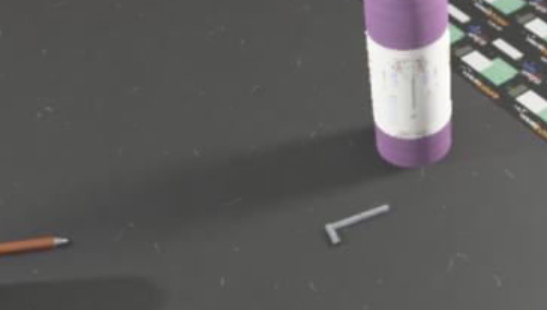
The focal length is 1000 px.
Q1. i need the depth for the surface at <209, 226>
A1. 99.5 cm

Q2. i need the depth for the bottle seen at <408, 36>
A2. 90.2 cm

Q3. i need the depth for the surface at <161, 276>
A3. 95.7 cm

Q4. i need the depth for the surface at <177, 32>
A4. 124.2 cm

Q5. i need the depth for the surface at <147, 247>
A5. 98.6 cm

